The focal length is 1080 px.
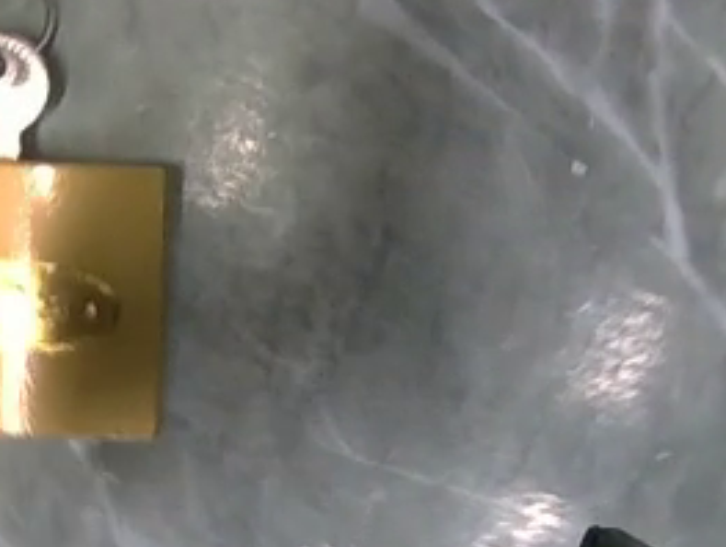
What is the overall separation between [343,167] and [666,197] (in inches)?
2.40

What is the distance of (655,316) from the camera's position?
0.698 feet

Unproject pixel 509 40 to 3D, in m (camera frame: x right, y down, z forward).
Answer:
(0.026, -0.042, 0.206)

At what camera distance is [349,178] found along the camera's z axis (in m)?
0.208

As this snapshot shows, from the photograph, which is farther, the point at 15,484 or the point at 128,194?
the point at 15,484

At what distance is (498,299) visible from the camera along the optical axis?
8.33 inches

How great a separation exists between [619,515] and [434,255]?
0.213 ft

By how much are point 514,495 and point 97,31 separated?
0.120m

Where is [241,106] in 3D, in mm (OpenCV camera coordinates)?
(-23, -30, 206)

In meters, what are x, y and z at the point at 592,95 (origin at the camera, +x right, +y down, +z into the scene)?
(0.042, -0.032, 0.208)

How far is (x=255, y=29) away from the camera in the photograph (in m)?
0.205

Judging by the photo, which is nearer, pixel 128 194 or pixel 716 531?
pixel 128 194

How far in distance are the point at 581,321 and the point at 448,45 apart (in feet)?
0.189

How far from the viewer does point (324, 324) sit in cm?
21.1

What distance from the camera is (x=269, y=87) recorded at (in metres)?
0.206

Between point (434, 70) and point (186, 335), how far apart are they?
0.068 metres

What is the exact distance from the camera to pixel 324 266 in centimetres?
21.0

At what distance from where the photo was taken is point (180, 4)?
0.204 m

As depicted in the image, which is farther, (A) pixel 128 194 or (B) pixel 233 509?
(B) pixel 233 509

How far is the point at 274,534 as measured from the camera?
21.6cm

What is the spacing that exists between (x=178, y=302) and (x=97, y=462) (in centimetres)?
3.7
